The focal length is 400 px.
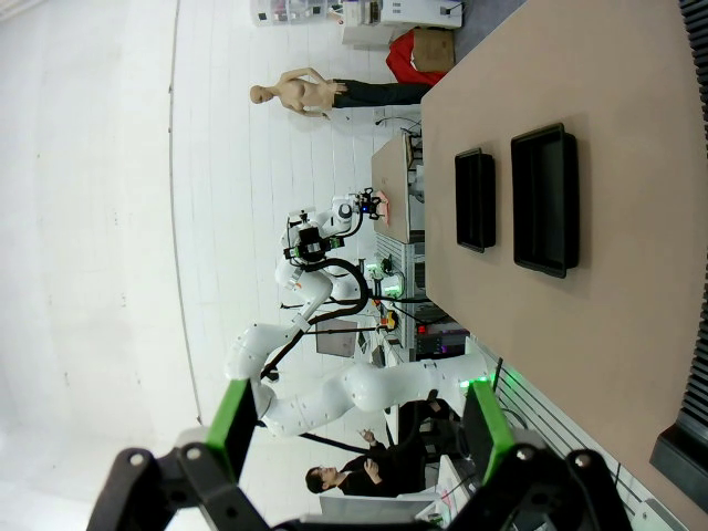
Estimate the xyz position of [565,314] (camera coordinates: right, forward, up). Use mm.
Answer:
(275, 479, -53)

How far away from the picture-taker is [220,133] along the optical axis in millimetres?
3244

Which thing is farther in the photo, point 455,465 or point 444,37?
point 444,37

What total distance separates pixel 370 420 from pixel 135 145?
3526 millimetres

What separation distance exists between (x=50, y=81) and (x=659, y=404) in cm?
457.9

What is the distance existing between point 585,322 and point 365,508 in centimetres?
100.6

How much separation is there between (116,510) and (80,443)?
182.90 inches

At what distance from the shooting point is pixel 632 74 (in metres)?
0.301

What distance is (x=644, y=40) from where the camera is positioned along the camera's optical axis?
0.882 ft

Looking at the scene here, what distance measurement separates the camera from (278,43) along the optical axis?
10.594 ft

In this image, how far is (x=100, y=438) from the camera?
3304 mm

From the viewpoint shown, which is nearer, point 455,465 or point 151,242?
point 455,465

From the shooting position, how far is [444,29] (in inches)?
101.31

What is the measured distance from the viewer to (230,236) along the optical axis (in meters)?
3.405

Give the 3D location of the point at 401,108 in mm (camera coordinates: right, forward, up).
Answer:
(407, 3590, 1587)

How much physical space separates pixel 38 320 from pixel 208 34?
3.212 m

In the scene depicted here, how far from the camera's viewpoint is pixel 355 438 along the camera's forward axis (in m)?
3.949

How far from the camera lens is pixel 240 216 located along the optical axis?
3.405 meters

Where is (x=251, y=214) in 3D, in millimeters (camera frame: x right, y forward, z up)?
(-946, 3427, 537)

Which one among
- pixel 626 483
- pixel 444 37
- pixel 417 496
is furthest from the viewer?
pixel 444 37

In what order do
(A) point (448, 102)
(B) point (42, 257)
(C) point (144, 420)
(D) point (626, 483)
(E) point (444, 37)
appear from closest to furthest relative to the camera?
1. (D) point (626, 483)
2. (A) point (448, 102)
3. (E) point (444, 37)
4. (B) point (42, 257)
5. (C) point (144, 420)

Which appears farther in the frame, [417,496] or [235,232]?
[235,232]

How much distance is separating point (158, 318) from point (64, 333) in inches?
41.81
